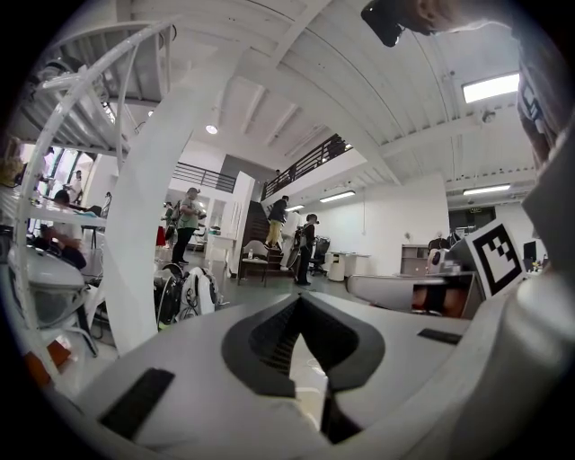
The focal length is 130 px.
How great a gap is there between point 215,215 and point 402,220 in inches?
233.15

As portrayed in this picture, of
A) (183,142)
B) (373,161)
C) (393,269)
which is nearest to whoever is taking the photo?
(183,142)

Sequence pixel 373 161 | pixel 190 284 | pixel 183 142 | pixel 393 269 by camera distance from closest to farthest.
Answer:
1. pixel 183 142
2. pixel 190 284
3. pixel 373 161
4. pixel 393 269

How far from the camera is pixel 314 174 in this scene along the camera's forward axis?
10.027 ft

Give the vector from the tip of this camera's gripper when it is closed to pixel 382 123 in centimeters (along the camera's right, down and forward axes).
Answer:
(117.0, -139.5, 120.2)

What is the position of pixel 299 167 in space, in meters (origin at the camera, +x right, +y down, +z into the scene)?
(0.243, -1.879, 4.129)

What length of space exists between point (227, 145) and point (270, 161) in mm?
2101

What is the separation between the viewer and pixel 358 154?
6.780ft

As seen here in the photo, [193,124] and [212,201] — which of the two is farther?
[212,201]

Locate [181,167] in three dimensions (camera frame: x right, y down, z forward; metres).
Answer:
(-4.442, -2.347, 4.264)

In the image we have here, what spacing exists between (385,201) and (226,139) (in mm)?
6322

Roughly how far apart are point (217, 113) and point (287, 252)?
208.04 inches

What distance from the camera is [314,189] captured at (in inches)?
132.99

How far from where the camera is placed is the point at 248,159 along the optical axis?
558.4 centimetres

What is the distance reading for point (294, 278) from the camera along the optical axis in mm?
2727

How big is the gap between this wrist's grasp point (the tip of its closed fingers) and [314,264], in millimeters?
3747

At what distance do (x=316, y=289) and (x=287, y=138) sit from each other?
576.2 cm

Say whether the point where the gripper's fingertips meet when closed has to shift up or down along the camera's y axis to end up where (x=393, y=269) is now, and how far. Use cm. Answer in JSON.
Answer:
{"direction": "down", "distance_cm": 81.8}

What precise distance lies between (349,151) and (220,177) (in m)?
5.03

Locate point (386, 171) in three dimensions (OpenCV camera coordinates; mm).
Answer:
(1657, -963, 1989)

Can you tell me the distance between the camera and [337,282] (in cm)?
282.4

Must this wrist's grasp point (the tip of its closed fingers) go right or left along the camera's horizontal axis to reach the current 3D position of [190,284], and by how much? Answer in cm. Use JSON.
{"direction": "left", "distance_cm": 74.1}

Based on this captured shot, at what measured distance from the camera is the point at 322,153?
3.15m

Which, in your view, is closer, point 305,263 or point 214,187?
point 305,263

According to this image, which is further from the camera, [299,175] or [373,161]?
[299,175]

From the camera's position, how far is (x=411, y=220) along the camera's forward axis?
2110 millimetres

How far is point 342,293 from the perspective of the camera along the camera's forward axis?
2087mm
